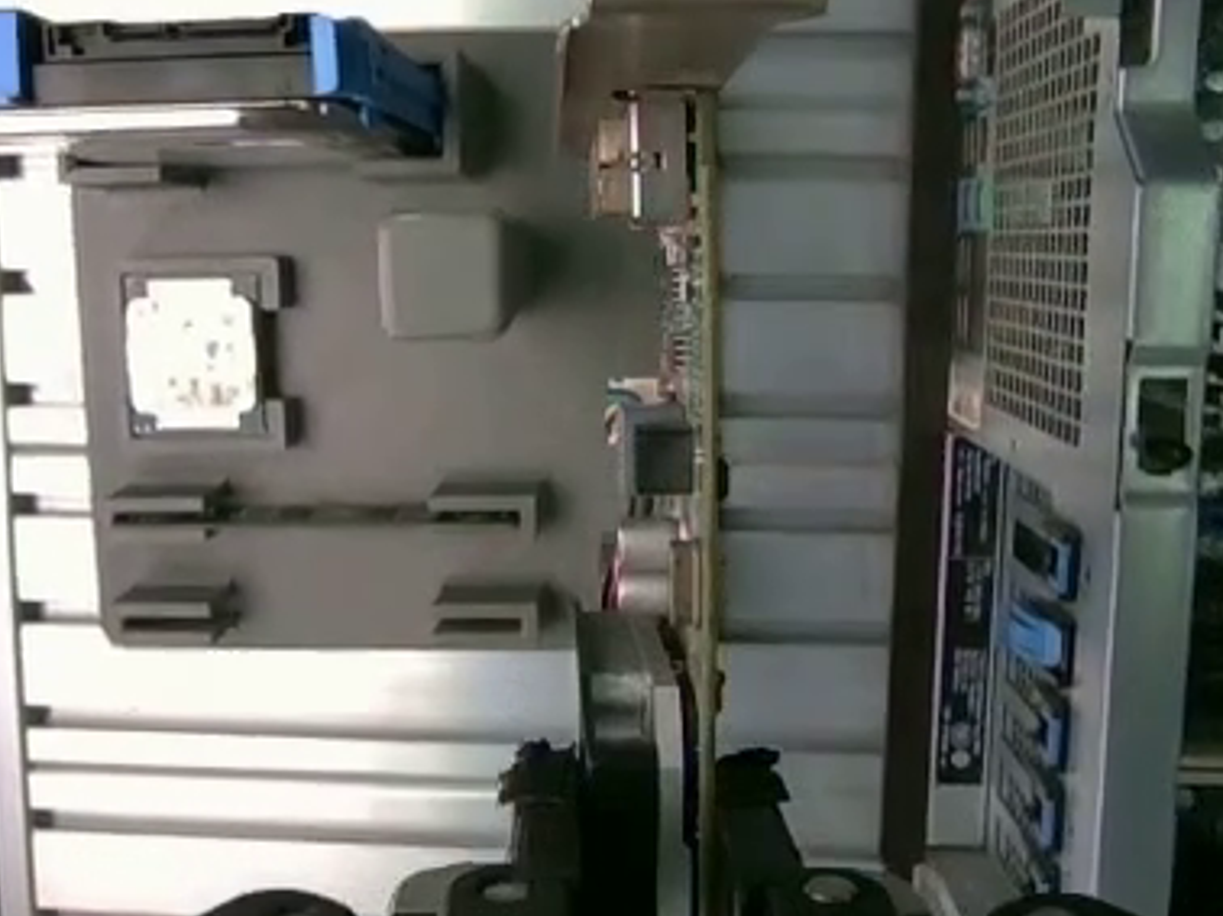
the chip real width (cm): 4.4
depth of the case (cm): 27.7
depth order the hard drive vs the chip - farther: chip
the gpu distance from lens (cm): 15.5
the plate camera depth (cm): 43.8
